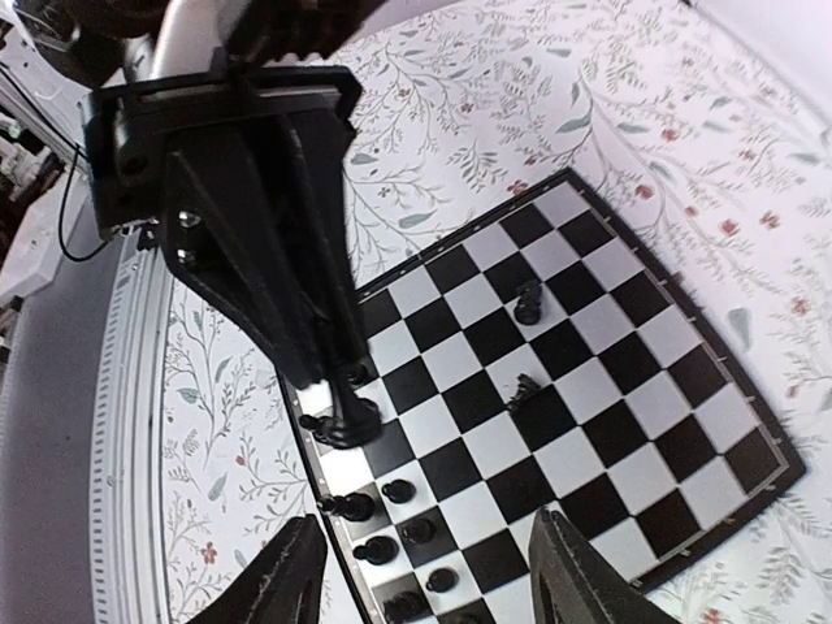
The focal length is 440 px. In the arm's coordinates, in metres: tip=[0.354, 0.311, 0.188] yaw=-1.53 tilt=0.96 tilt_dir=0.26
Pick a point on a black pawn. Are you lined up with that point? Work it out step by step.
Black pawn: pixel (380, 551)
Spot straight below the gripper: (509, 524)
Error right in the picture ≈ -0.078 m
Error up in the picture ≈ -0.014 m
Picture right, in the arm's axes = (cos(yaw), sin(yaw)) = (cos(-1.53), sin(-1.53)) = (0.041, -0.999)
Picture up, in the arm's axes = (-sin(yaw), cos(yaw)) = (0.999, 0.041)
Move = error right × picture right + error up × picture up = -0.078 × (0.041, -0.999) + (-0.014) × (0.999, 0.041) = (-0.017, 0.077) m
Goal = tip + move = (0.354, 0.311) + (-0.017, 0.077) = (0.337, 0.388) m
Length of the move = √((-0.017)² + 0.077²) = 0.079 m
Lined up (within 0.02 m)? 0.079 ≥ 0.02, so no
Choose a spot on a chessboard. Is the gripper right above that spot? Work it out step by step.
Chessboard: pixel (637, 429)
Spot straight below the gripper: (509, 524)
Error right in the picture ≈ 0.080 m
Error up in the picture ≈ 0.045 m
Picture right, in the arm's axes = (cos(yaw), sin(yaw)) = (cos(-1.53), sin(-1.53)) = (0.041, -0.999)
Picture up, in the arm's axes = (-sin(yaw), cos(yaw)) = (0.999, 0.041)
Move = error right × picture right + error up × picture up = 0.080 × (0.041, -0.999) + 0.045 × (0.999, 0.041) = (0.048, -0.078) m
Goal = tip + move = (0.354, 0.311) + (0.048, -0.078) = (0.402, 0.233) m
Length of the move = √(0.048² + (-0.078)²) = 0.092 m
Lined up (within 0.02 m)? 0.092 ≥ 0.02, so no
